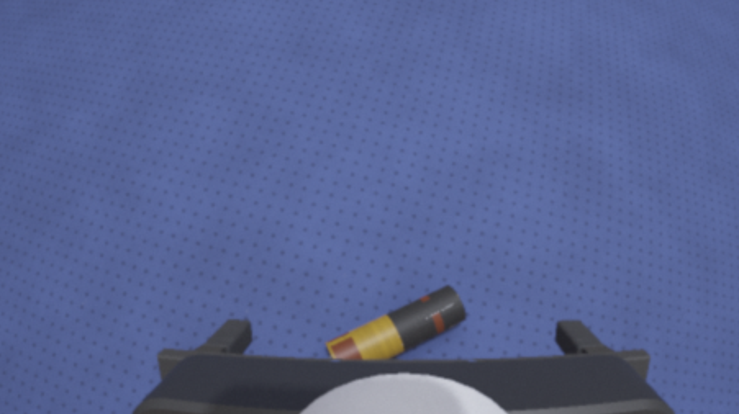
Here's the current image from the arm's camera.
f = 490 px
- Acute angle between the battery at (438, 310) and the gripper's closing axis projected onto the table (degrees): 27 degrees
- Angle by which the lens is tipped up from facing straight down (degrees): 25 degrees
